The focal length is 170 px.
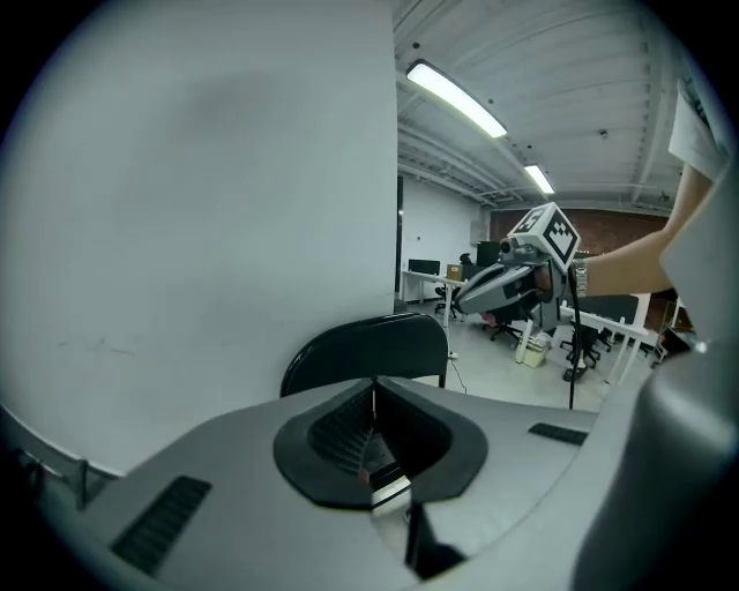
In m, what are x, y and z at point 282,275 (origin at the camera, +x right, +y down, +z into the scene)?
(-0.150, -0.031, 0.274)

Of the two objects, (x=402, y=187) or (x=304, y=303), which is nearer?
(x=304, y=303)

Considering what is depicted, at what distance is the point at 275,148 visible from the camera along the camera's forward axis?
8.52 inches

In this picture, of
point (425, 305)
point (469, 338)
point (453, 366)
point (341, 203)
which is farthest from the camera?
point (425, 305)

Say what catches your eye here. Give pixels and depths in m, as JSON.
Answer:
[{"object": "chair", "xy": [364, 348], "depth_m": 0.339}]

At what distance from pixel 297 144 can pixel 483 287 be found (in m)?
0.364

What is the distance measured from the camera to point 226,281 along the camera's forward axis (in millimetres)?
235

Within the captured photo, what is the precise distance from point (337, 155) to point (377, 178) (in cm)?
8.6

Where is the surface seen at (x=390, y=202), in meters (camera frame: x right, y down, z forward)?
(0.039, -0.185, 0.330)

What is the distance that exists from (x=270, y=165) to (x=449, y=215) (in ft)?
13.368

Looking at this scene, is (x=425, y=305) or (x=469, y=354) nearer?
(x=469, y=354)

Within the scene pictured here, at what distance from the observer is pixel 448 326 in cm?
254.9

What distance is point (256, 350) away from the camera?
0.279 meters

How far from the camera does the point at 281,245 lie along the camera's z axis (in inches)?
10.35

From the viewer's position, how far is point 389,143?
29.6 cm

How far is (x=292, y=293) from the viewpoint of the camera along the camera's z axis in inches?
11.38

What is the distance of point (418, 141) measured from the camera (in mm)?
2089

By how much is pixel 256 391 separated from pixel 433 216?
3868 mm
